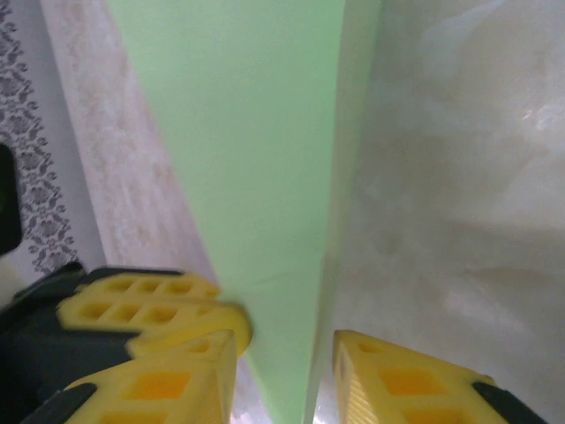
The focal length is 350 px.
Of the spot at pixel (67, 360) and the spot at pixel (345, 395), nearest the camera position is the spot at pixel (345, 395).
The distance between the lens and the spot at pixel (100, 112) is 390mm.
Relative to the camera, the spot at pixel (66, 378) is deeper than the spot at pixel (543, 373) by 21mm.
